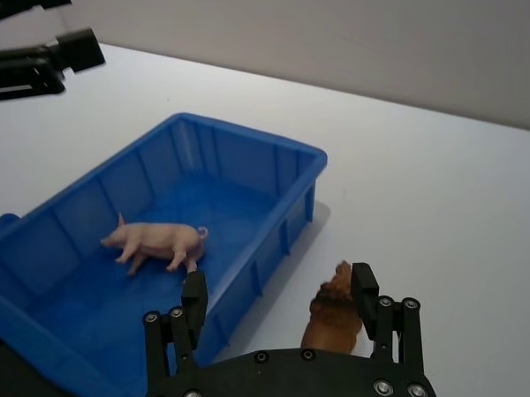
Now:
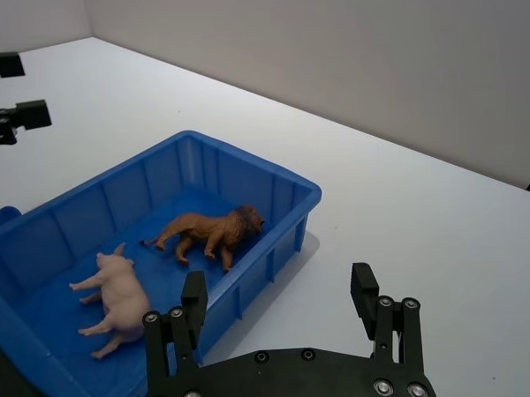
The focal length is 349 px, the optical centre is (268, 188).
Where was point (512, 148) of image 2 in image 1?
[516, 91]
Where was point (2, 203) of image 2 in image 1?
[0, 211]
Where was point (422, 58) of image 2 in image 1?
[412, 8]
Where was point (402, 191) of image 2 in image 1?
[407, 148]
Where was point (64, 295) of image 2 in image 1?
[76, 294]
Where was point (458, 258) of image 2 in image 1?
[474, 208]
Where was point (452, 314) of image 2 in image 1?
[475, 264]
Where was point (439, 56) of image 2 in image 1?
[430, 3]
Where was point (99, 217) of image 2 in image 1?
[101, 212]
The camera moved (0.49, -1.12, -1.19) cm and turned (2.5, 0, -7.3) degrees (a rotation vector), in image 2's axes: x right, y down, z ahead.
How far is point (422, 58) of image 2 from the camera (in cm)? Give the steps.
In image 1: (412, 8)
Lens distortion: small
With the camera's turn undone = (412, 8) rotated by (-2.5, 0, 7.3) degrees = (429, 46)
Shift in y = 46 - 58 = -12 px
Pixels from centre = 46 - 188 = -142 px
Depth = (focal length * move down - pixels from centre * move ahead) / shift = (349 * (-1.12) - (-142) * (-1.19)) / (-12) = (-390.88 - 168.98) / (-12) = -559.86 / (-12) = 46.7 cm
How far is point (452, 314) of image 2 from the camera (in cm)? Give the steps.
In image 1: (475, 264)
Lens distortion: small
With the camera's turn undone = (475, 264) rotated by (-2.5, 0, 7.3) degrees = (465, 306)
Shift in x = 465 - 452 = 13 px
Pixels from centre = 465 - 268 = 197 px
Depth = (focal length * move right - pixels from centre * move ahead) / shift = (349 * 0.49 - 197 * (-1.19)) / 13 = (171.01 - (-234.43)) / 13 = 405.44 / 13 = 31.2 cm
